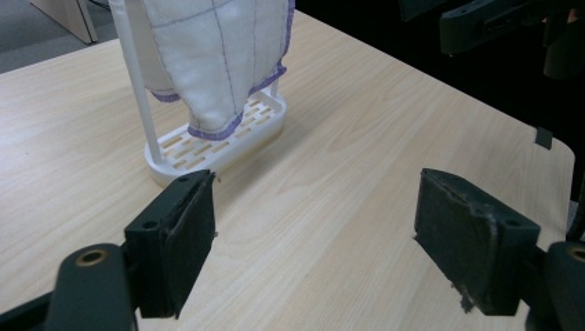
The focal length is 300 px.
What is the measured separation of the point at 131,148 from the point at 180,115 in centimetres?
6.7

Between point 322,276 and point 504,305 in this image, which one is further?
point 322,276

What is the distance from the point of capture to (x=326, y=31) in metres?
0.538

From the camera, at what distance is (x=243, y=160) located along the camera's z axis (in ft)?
1.034

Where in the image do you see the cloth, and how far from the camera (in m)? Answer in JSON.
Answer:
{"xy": [214, 55], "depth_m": 0.198}

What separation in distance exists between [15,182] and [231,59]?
222mm

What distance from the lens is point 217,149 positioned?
305 millimetres

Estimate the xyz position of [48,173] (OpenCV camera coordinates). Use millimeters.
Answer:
(-222, 7, 270)

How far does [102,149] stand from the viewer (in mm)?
297

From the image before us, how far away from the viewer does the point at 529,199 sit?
34.9 cm

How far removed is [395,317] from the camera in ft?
0.784

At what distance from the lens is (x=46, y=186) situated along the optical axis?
26.2cm

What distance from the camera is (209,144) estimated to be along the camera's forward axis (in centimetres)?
30.8

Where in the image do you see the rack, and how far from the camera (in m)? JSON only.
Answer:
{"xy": [206, 148], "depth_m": 0.303}

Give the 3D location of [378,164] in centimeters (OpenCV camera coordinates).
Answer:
(9.9, -0.1, 34.4)

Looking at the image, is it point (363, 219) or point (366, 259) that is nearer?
point (366, 259)

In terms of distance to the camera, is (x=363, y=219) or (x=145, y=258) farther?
(x=363, y=219)

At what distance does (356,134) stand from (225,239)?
0.673 ft

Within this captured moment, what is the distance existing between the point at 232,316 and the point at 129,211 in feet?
0.418
